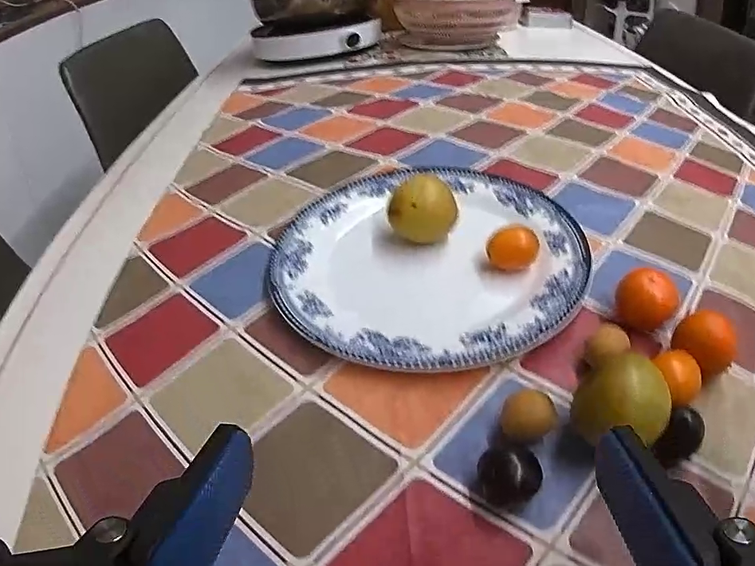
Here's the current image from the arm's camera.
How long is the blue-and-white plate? 21.8 centimetres
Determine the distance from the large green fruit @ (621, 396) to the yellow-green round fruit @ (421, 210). 18.2 centimetres
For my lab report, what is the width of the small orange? 3.6 centimetres
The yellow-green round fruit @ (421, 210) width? 4.9 centimetres
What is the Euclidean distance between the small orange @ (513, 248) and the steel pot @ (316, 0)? 66.9 centimetres
